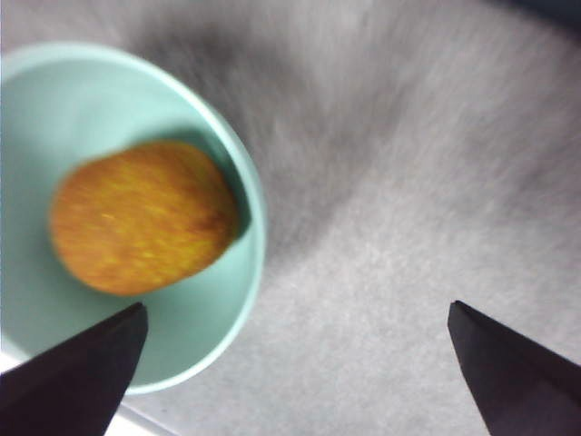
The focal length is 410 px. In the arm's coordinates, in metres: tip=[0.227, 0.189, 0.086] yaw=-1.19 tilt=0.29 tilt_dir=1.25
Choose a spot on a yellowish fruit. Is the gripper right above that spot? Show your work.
Yellowish fruit: pixel (141, 216)
Going straight down, the gripper lands at: (329, 260)
Error right in the image: about -0.061 m
Error up in the image: about 0.025 m
Image right, in the arm's axes = (cos(yaw), sin(yaw)) = (cos(-1.19), sin(-1.19)) = (0.372, -0.928)
Image up, in the arm's axes = (-sin(yaw), cos(yaw)) = (0.928, 0.372)
Move = error right * image right + error up * image up = -0.061 * (0.372, -0.928) + 0.025 * (0.928, 0.372) = (0.001, 0.066) m
Target = tip + move = (0.227, 0.189) + (0.001, 0.066) = (0.228, 0.255) m
Length of the move = sqrt(0.001^2 + 0.066^2) = 0.066 m
Lined up (within 0.02 m)? 0.066 >= 0.02, so no
